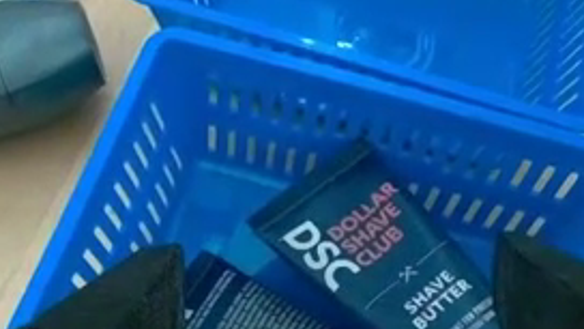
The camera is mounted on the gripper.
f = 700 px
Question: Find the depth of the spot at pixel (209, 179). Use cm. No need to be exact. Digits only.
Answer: 24

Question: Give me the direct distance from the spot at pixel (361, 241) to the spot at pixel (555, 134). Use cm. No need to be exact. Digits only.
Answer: 6

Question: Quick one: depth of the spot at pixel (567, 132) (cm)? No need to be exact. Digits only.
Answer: 20

